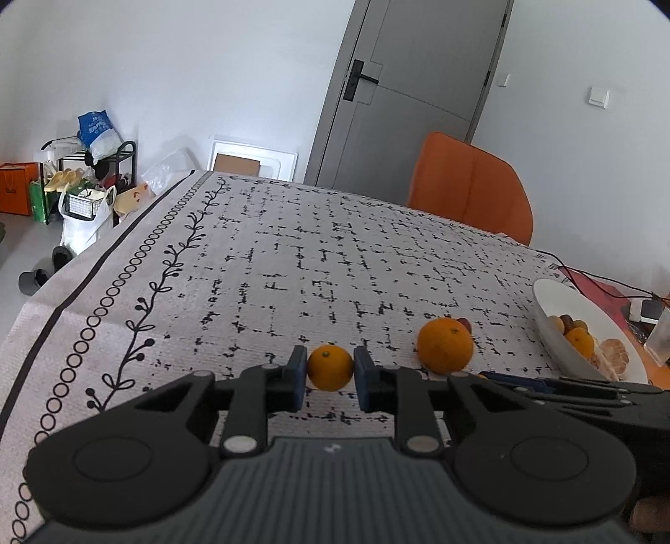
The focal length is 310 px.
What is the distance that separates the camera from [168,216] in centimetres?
29.0

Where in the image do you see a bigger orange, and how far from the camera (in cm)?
(445, 345), 19.7 cm

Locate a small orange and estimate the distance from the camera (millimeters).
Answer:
[330, 367], 131 millimeters

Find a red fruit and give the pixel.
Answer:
[464,323]

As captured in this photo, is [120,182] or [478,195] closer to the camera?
[478,195]

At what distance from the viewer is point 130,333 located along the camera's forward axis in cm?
16.0

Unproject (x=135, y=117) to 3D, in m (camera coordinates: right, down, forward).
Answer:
(-1.090, -0.893, 1.290)

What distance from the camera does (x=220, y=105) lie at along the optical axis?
1357 millimetres

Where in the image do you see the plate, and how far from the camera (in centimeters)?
(549, 293), 32.5 centimeters

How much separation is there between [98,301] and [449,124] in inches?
72.29

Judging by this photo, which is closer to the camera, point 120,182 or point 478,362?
point 478,362

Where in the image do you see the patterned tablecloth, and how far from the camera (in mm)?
[293, 260], 278 mm

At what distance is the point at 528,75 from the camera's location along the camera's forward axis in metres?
1.081

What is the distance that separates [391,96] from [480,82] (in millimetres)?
571

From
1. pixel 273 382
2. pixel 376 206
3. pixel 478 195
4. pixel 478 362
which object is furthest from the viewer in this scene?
pixel 478 195

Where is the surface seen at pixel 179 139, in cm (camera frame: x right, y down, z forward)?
(-83.1, -76.1, 141.7)

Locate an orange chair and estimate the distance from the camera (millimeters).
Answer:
(471, 184), 804 millimeters

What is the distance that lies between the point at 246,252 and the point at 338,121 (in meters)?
1.458

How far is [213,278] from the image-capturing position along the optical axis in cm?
22.4

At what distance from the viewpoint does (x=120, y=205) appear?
125.3cm

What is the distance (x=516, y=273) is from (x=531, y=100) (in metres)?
1.284

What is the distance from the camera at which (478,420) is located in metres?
0.065

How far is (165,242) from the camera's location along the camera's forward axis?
0.252m
